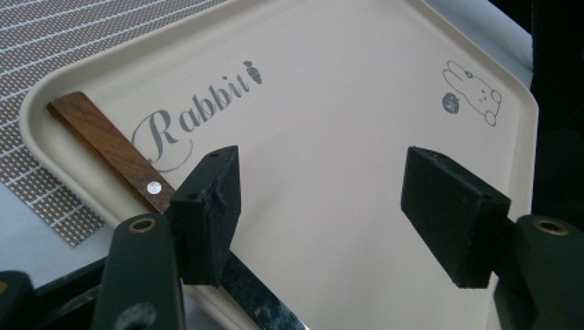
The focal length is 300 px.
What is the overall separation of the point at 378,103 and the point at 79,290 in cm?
22.1

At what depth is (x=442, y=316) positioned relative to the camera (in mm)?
167

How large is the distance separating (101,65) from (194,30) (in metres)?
0.065

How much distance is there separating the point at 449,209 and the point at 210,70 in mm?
160

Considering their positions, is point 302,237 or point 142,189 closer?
point 142,189

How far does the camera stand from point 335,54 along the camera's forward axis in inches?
9.76

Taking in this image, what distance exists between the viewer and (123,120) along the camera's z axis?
0.151 m

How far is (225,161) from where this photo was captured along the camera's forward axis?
0.091 meters

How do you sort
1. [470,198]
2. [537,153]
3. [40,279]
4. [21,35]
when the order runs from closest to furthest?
[470,198]
[40,279]
[21,35]
[537,153]

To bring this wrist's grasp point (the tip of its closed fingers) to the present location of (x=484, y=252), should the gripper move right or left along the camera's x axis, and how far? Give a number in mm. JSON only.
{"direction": "right", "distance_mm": 38}

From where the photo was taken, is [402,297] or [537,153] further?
[537,153]

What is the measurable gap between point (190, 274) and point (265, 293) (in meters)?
0.065

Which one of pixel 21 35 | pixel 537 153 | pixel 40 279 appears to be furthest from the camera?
pixel 537 153

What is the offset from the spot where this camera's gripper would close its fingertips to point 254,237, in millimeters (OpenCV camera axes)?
(-29, 34, 37)

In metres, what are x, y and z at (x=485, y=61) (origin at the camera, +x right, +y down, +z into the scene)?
(0.221, -0.119, 0.338)

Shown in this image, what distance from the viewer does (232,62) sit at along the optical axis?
0.198m

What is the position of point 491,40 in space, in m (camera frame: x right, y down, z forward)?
(0.265, -0.166, 0.395)

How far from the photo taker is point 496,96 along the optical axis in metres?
0.320

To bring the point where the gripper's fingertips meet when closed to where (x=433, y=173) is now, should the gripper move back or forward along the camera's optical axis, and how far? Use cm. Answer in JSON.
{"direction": "back", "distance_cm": 2.4}

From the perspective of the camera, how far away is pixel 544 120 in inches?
14.12

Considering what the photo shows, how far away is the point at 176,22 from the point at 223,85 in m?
0.047

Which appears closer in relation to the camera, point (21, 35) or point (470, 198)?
point (470, 198)

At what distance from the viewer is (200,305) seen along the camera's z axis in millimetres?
118

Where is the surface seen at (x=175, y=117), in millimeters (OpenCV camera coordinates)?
(-64, -26, 163)

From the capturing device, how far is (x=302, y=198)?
0.170 metres

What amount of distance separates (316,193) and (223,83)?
0.293ft

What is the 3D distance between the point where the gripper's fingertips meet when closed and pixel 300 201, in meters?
0.060
